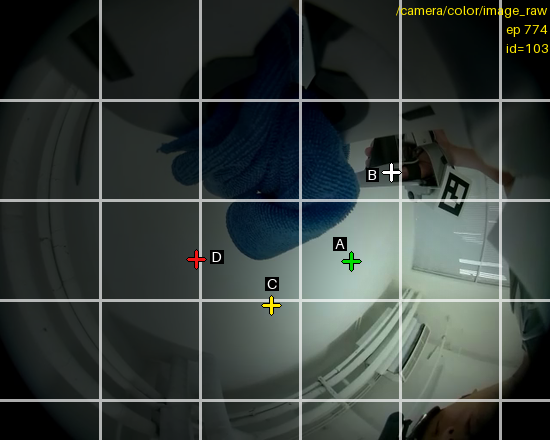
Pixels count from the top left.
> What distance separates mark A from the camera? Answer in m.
~1.043 m
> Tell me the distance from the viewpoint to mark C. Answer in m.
~0.754 m
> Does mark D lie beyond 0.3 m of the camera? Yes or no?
yes
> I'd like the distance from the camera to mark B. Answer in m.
~0.153 m
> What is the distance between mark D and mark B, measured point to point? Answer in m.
~0.761 m
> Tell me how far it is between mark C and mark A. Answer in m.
~0.789 m
